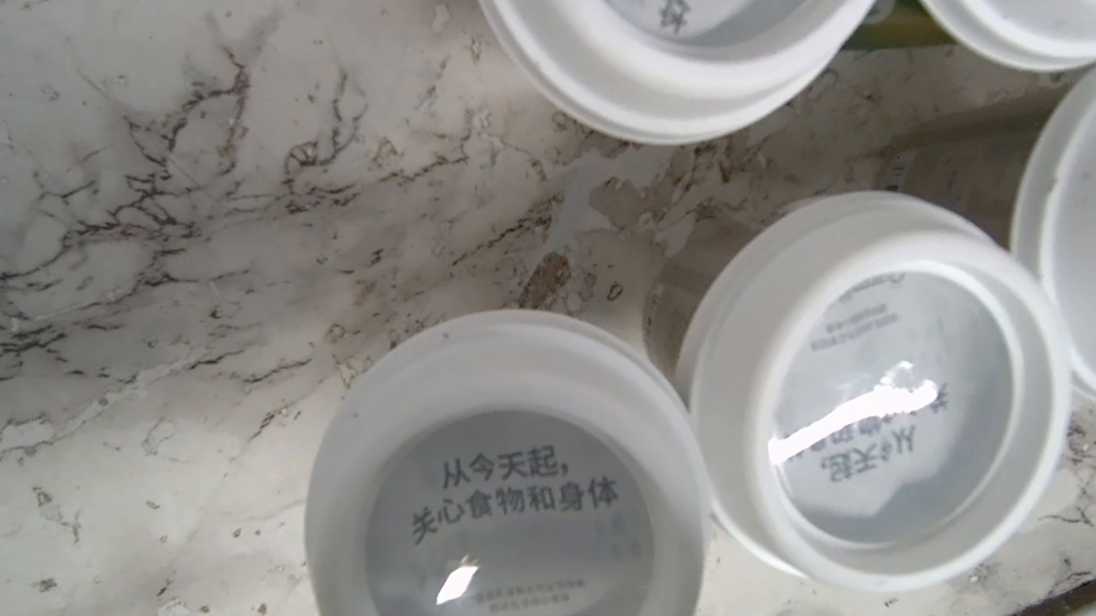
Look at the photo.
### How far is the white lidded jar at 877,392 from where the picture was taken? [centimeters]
11.5cm.

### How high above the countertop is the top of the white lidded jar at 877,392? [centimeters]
8.4cm.

